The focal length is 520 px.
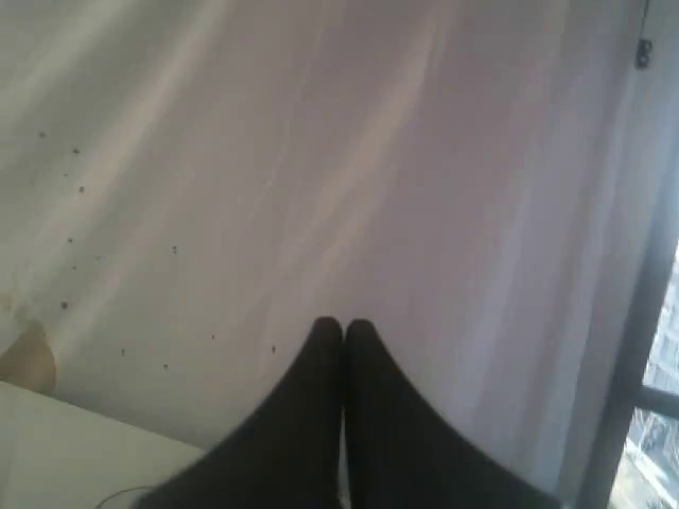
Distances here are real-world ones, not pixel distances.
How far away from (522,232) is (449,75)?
0.257 meters

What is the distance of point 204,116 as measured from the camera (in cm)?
82.1

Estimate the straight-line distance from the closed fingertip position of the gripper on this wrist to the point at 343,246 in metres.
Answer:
0.684

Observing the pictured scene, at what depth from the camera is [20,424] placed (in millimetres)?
752

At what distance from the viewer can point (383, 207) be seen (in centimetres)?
79.9

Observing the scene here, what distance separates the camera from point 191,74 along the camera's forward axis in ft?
2.672

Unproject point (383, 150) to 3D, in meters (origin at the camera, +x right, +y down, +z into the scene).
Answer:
(0.069, -0.125, 0.799)

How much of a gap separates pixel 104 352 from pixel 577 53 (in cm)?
84.6

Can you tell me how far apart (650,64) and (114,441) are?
950 millimetres

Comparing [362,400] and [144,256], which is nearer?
[362,400]

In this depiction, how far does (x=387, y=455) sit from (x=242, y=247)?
2.528ft

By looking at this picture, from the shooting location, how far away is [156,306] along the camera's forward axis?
2.719 feet

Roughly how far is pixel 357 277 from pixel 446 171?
0.210 m

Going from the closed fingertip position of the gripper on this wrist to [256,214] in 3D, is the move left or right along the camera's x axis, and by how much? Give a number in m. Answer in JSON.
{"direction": "left", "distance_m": 0.131}

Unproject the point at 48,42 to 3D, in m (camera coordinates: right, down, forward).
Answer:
(-0.434, -0.282, 0.788)

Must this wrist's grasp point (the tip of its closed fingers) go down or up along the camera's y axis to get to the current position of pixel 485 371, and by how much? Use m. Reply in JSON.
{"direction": "down", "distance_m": 0.174}

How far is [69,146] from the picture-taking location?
821mm

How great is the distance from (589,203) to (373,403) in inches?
30.72

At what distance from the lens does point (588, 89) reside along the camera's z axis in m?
0.764

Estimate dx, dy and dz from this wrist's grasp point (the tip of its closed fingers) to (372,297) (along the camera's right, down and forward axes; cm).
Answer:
(5.1, 6.7, 67.5)

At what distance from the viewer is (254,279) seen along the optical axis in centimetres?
82.2

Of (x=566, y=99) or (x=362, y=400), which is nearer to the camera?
(x=362, y=400)

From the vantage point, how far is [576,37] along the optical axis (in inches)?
29.92

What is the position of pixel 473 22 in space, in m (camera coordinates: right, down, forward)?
(0.197, -0.305, 0.769)
